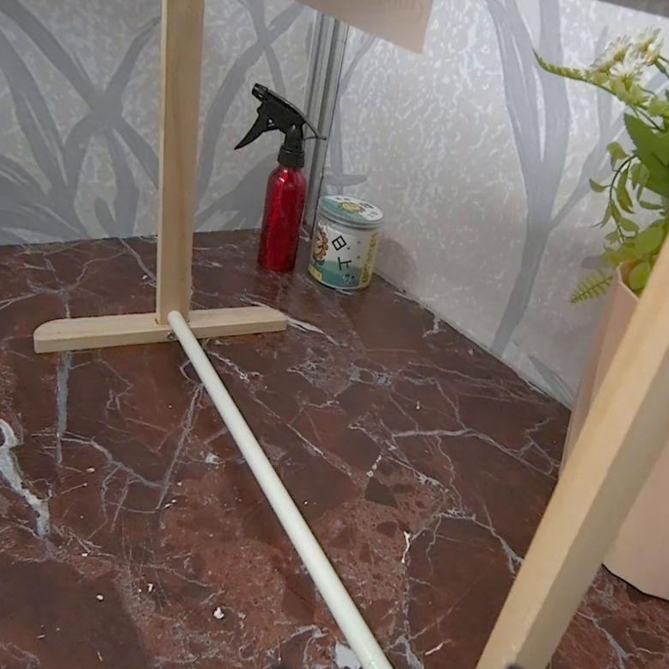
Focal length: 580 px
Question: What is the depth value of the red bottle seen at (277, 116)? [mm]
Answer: approximately 649 millimetres

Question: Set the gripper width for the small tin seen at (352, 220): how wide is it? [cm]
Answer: approximately 7.8 centimetres

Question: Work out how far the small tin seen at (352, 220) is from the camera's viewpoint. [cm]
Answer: approximately 68.1 centimetres

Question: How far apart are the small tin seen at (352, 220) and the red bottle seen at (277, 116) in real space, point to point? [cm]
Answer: approximately 13.4 centimetres

